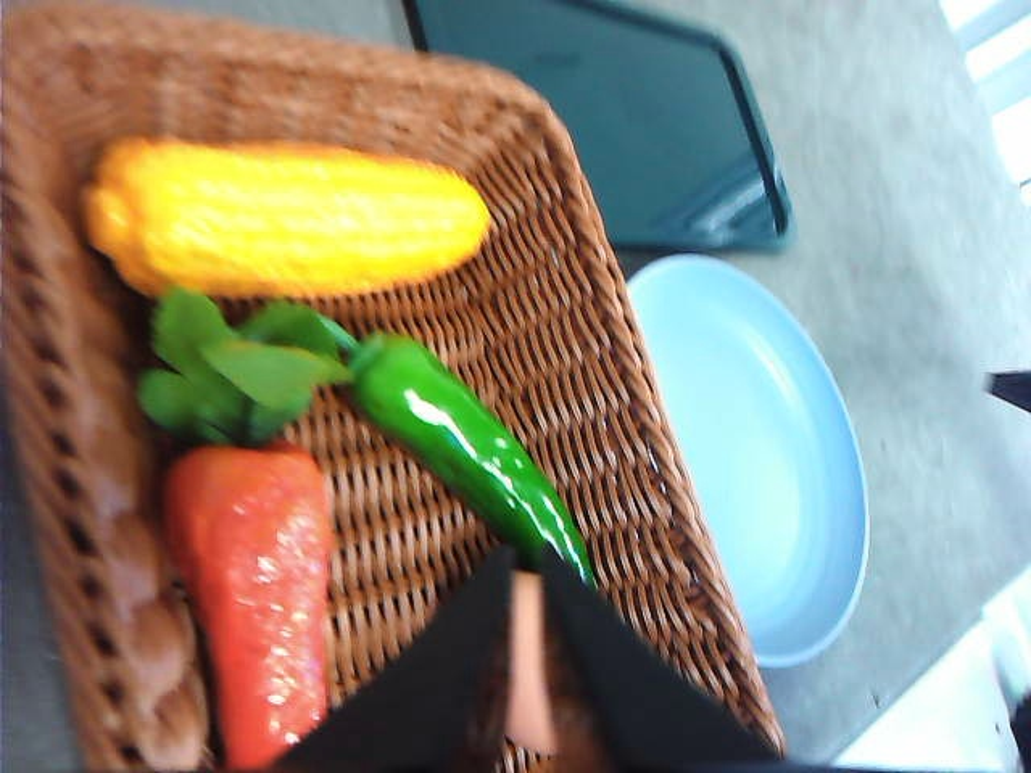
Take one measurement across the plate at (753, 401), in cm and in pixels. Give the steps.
True span ≈ 21.1 cm
Edge pixels: (699, 256), (838, 634)
Span in pixels = sqrt((838 - 699)^2 + (634 - 256)^2) = 403 px
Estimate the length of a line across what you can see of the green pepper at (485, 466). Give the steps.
True span ≈ 12.2 cm
Edge pixels: (337, 325), (590, 566)
Span in pixels = sqrt((590 - 337)^2 + (566 - 325)^2) = 349 px
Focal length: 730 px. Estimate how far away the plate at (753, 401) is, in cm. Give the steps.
Distance = focal length * true span / span in pixels = 730 * 21.1 / 403 = 38.2 cm
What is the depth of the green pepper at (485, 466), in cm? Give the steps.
Distance = focal length * true span / span in pixels = 730 * 12.2 / 349 = 25.5 cm
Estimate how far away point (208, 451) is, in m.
0.191
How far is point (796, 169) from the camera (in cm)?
53.3
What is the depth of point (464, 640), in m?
0.085
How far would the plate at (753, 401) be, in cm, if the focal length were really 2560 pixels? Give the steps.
Distance = focal length * true span / span in pixels = 2560 * 21.1 / 403 = 134.0 cm
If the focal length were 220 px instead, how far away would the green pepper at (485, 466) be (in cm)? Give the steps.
Distance = focal length * true span / span in pixels = 220 * 12.2 / 349 = 7.7 cm
